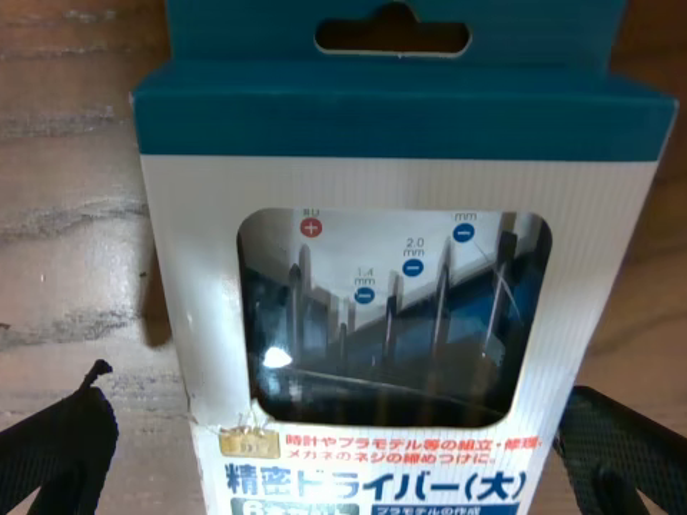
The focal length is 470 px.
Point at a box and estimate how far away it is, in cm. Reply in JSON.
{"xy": [398, 192], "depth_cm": 6.8}
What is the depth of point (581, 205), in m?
0.069
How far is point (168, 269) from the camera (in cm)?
7.4
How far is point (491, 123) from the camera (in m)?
0.064
